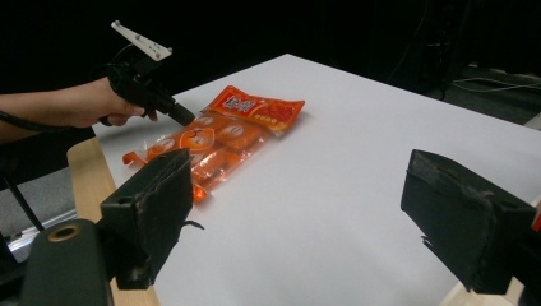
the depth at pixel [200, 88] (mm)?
approximately 627 millimeters
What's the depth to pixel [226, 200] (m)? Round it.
approximately 0.34 meters
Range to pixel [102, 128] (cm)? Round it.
approximately 53 centimeters
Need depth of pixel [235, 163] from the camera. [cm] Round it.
approximately 40 centimeters
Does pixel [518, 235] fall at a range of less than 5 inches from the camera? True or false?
true
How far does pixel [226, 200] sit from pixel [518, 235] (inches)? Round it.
approximately 12 inches
